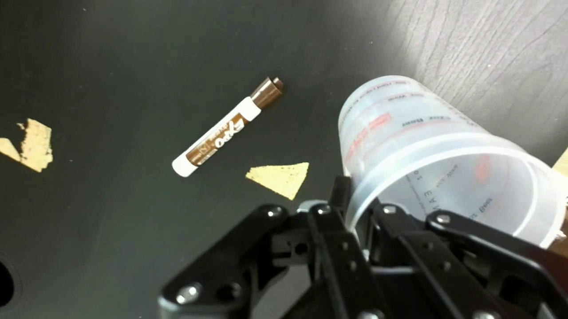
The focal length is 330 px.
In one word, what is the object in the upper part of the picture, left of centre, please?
Marker
I need to know if the brown-and-white marker located at column 217, row 133 is closer than 500 mm to the camera. (yes/no)
Yes
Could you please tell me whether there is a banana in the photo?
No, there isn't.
how far away is the spot at pixel column 447, row 193 from the camera in this shot
Somewhere near 194 mm.
Any idea how far the brown-and-white marker located at column 217, row 133 is from the tan scrap located at column 280, row 178?
Around 70 mm, point to point.
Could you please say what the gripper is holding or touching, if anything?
The gripper is holding a translucent plastic cup by its rim.
